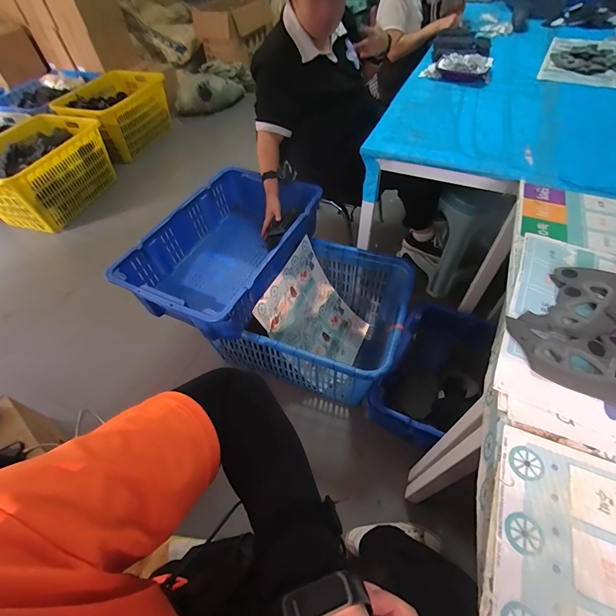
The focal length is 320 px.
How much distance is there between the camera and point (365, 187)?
41.72 inches

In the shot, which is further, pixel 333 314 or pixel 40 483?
pixel 333 314

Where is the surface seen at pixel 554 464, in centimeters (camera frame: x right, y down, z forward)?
(30.7, 19.6, 40.6)

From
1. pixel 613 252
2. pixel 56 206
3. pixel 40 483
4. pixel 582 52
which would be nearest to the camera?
pixel 40 483

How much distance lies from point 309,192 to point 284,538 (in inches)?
44.13

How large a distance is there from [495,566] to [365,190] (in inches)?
38.46

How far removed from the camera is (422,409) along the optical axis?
109.2 centimetres

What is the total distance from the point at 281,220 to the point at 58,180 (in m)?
1.688

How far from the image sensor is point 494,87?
1.208 meters

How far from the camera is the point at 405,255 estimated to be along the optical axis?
1692 millimetres

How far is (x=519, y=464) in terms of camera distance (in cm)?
40.8

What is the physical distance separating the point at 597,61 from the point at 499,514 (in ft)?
6.105

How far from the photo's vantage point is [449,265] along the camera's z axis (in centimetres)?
151.1

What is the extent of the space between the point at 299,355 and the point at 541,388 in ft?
2.016

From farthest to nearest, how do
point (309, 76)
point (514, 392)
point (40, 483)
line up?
point (309, 76), point (514, 392), point (40, 483)

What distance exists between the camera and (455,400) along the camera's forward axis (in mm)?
1013

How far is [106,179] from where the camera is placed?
7.224 ft

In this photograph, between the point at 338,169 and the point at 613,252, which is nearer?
the point at 613,252

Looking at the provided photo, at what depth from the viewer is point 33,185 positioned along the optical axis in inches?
71.73

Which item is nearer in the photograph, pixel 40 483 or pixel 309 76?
pixel 40 483

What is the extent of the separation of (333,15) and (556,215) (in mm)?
935

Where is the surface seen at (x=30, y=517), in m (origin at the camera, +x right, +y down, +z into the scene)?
(-0.150, 0.113, 0.170)

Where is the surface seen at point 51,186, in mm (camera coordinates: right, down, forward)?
(-1538, -727, 1917)
